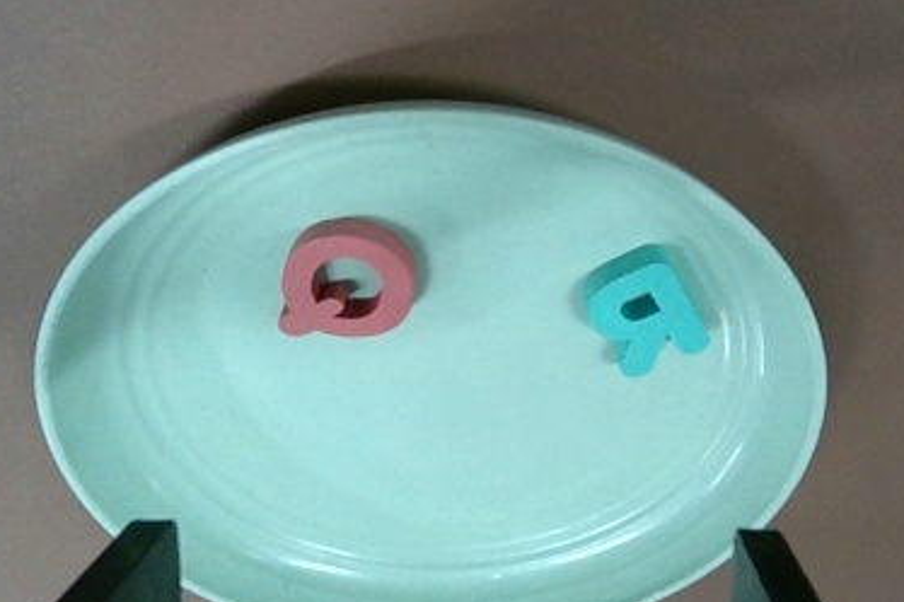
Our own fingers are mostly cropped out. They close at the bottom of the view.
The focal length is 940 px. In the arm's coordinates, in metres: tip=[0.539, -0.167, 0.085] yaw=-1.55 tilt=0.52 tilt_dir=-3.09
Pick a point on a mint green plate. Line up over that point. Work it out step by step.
Mint green plate: at (223, 453)
Going straight down, the gripper lands at: (466, 264)
Offset right in the picture ~ -0.075 m
Offset up in the picture ~ -0.066 m
Picture right, in the arm's axes = (cos(yaw), sin(yaw)) = (cos(-1.55), sin(-1.55)) = (0.021, -1.000)
Picture up, in the arm's axes = (-sin(yaw), cos(yaw)) = (1.000, 0.021)
Move = offset right * picture right + offset up * picture up = -0.075 * (0.021, -1.000) + (-0.066) * (1.000, 0.021) = (-0.068, 0.074) m
New position = tip + move = (0.539, -0.167) + (-0.068, 0.074) = (0.471, -0.093) m
Distance to move = sqrt((-0.068)**2 + 0.074**2) = 0.100 m
Lined up before the move (within 0.02 m)? 0.100 >= 0.02, so no
